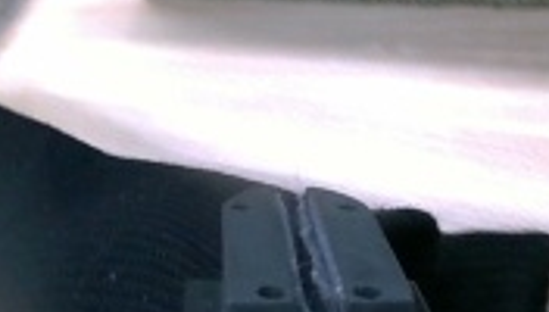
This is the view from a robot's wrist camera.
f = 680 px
<question>How much deeper does pixel (113, 126) sit in the image than pixel (419, 232)?</question>
<answer>Approx. 11.3 centimetres.</answer>
<question>How much deeper does pixel (394, 70) sit in the image than pixel (425, 273)?</question>
<answer>Approx. 6.7 centimetres.</answer>
<question>How much deeper does pixel (170, 17) sit in the image than pixel (419, 166)?</question>
<answer>Approx. 9.2 centimetres.</answer>
<question>What depth does the camera see pixel (166, 157) at?</question>
<answer>Approx. 21.8 centimetres.</answer>
<question>In the actual world, pixel (170, 17) is how far from pixel (419, 166)?</question>
<answer>Approx. 13.3 centimetres.</answer>
<question>Say how far pixel (113, 126) is from pixel (419, 232).</question>
<answer>Approx. 14.3 centimetres.</answer>
